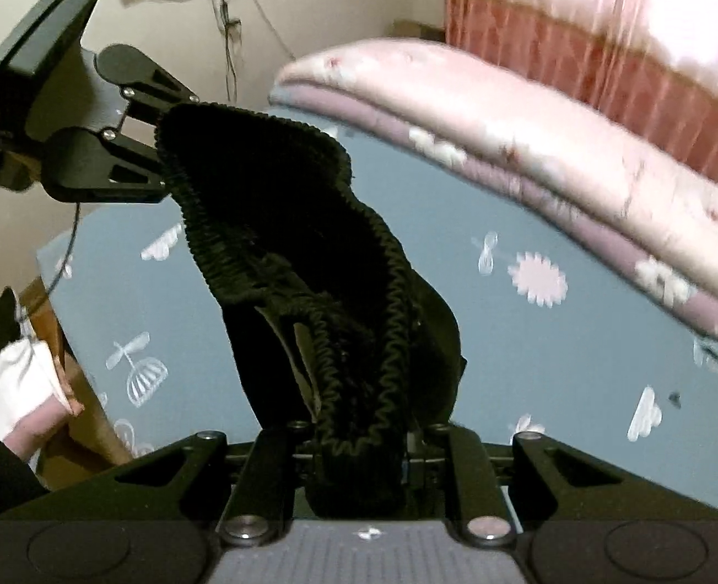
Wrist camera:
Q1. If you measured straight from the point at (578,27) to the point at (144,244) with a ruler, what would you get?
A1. 224.0 centimeters.

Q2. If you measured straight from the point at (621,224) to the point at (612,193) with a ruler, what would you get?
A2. 7.5 centimeters.

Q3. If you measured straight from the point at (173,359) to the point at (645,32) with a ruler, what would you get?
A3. 239.6 centimeters.

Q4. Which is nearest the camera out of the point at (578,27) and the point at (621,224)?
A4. The point at (621,224).

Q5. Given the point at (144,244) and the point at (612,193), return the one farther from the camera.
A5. The point at (144,244).

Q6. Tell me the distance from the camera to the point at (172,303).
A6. 83.7 centimeters.

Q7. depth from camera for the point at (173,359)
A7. 75.5 centimeters.

